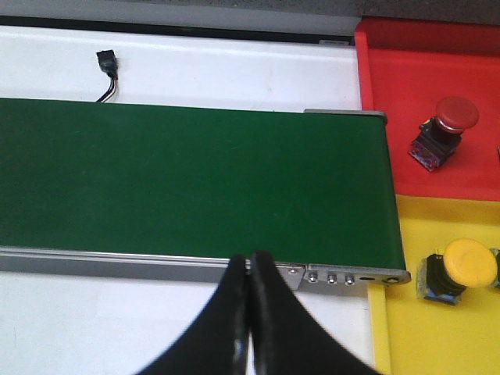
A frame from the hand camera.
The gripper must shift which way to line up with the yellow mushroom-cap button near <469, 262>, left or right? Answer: I'm going with right.
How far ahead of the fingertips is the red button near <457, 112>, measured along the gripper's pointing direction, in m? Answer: Approx. 0.256 meters.
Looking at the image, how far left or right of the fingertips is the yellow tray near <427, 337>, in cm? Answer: Roughly 14.9 centimeters right for the yellow tray near <427, 337>.
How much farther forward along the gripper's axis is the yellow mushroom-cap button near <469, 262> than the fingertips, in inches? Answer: Close to 5.9 inches.
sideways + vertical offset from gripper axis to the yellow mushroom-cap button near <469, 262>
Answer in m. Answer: The alignment correction needed for the yellow mushroom-cap button near <469, 262> in the gripper's own frame is 0.160 meters right and 0.088 meters down.
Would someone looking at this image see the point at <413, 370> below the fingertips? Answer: Yes.
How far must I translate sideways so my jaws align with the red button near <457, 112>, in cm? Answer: About 18.7 centimeters right.
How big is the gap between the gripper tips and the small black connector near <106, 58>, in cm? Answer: About 44.1 centimeters from the small black connector near <106, 58>.
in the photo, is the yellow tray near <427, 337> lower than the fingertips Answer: Yes.
